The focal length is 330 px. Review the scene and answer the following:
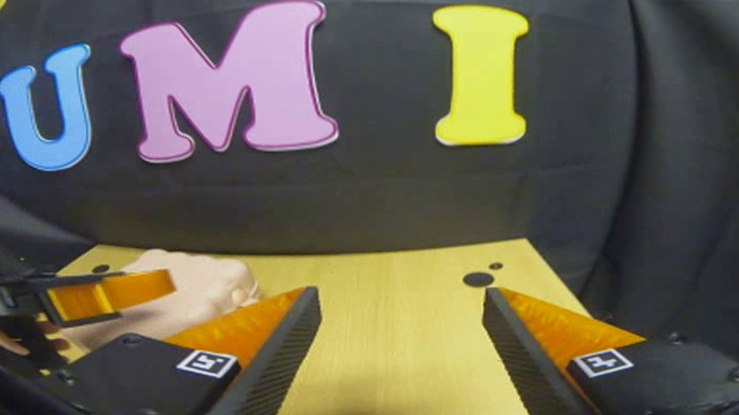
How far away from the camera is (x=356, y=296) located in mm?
548

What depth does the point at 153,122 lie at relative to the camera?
0.46 metres

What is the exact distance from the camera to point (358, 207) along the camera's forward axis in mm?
587

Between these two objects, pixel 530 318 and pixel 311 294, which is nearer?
pixel 530 318

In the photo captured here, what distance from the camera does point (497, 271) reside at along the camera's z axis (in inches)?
22.35

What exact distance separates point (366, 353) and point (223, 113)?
46.5 centimetres

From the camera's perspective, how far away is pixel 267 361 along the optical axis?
87 mm

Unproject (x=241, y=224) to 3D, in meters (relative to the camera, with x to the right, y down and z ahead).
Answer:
(-0.251, 0.041, 0.601)

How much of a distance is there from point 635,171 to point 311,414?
32.34 inches

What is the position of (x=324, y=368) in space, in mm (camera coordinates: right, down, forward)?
(-68, 255, 398)

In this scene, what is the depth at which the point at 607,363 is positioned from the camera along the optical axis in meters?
0.06

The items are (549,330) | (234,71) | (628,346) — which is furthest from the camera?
(234,71)

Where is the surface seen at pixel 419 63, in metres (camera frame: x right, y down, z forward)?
(0.072, -0.248, 0.447)

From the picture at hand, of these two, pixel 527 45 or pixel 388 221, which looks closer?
pixel 527 45

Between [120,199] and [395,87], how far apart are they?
0.64m

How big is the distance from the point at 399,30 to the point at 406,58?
5.3 cm

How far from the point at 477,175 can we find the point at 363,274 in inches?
11.71

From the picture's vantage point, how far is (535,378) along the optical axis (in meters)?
0.08

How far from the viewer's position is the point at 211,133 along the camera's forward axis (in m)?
0.48

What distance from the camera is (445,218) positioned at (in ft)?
2.01

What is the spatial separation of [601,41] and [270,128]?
0.65 m

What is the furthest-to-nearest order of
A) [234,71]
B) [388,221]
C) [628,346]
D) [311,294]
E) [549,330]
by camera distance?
[388,221], [234,71], [311,294], [549,330], [628,346]

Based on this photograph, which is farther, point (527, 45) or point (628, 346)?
point (527, 45)
